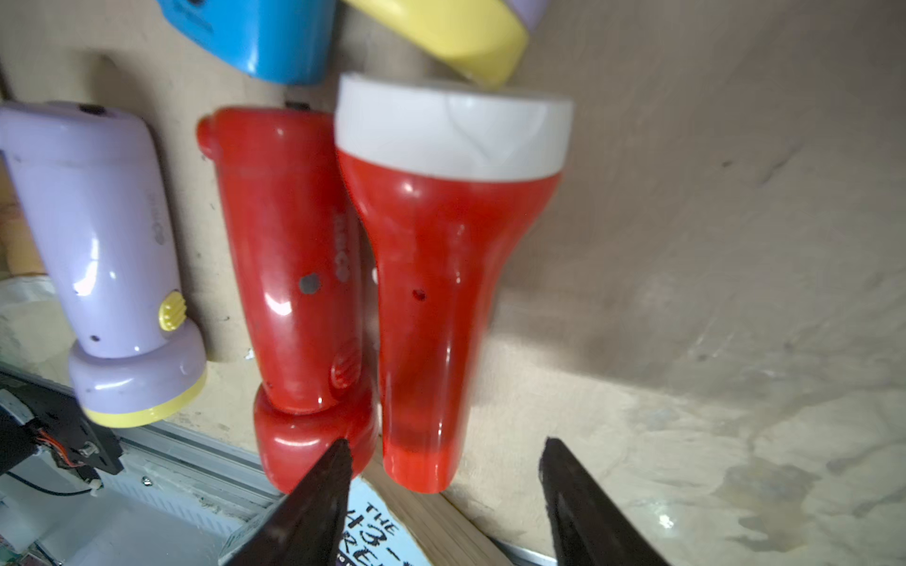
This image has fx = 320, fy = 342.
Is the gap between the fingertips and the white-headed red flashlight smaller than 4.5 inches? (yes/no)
yes

